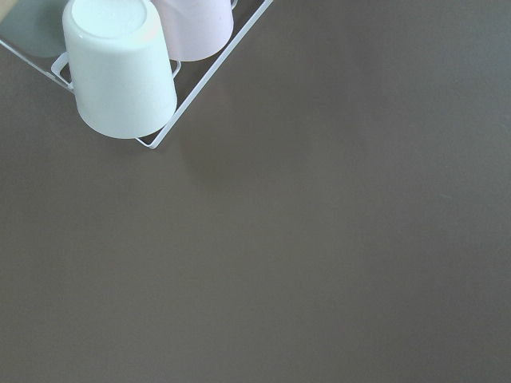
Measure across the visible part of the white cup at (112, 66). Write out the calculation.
Real span ≈ 6.2 cm
Edges: (71, 75), (166, 56)
Span in pixels = √((166 − 71)² + (75 − 56)²) = 97 px
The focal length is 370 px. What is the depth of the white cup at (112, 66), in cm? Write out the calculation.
Depth = focal length × real span / span in pixels = 370 × 6.2 / 97 = 23.6 cm
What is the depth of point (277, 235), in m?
0.369
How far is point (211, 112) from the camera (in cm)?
37.9
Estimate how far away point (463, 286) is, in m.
0.364
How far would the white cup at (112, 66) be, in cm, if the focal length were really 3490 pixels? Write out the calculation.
Depth = focal length × real span / span in pixels = 3490 × 6.2 / 97 = 223.1 cm
